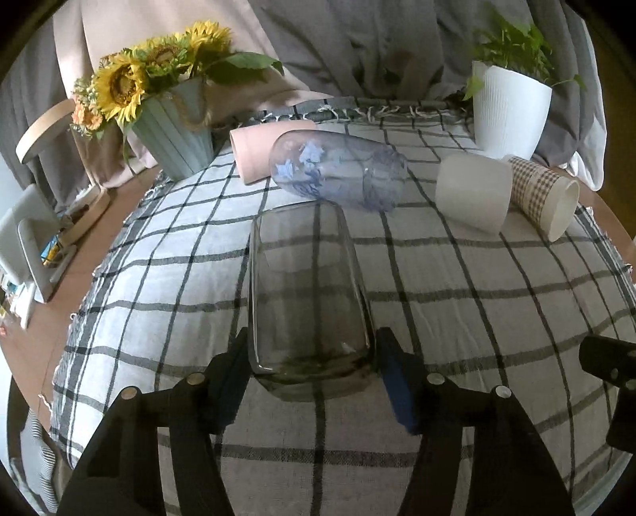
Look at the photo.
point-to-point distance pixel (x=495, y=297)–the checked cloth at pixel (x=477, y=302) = 18 mm
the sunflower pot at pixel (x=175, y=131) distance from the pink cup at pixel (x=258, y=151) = 172 mm
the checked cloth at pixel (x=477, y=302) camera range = 146 mm
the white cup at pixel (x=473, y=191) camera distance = 159 mm
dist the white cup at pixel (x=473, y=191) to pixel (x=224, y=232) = 233 mm
